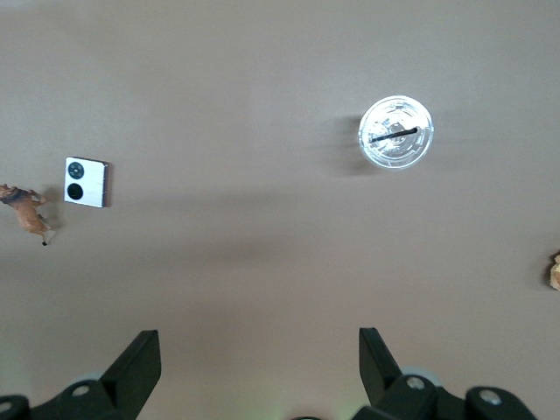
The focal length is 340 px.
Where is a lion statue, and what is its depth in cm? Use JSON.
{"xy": [26, 211], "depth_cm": 61.2}
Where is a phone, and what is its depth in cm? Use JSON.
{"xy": [86, 183], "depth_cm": 63.0}
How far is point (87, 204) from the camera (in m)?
0.64
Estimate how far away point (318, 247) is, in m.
0.63
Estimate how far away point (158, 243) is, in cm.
65.7
